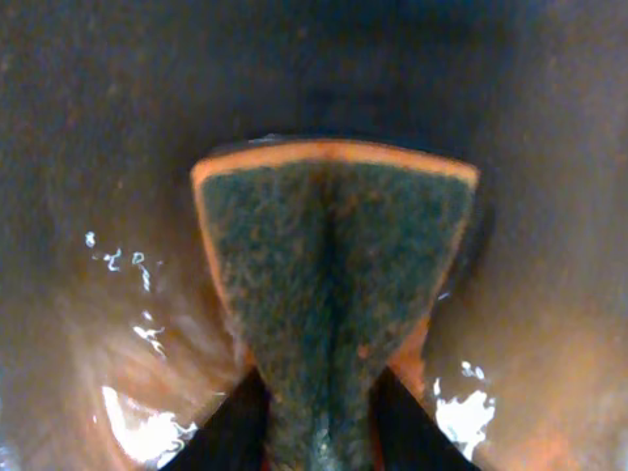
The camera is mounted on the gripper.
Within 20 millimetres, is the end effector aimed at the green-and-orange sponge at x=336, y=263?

No.

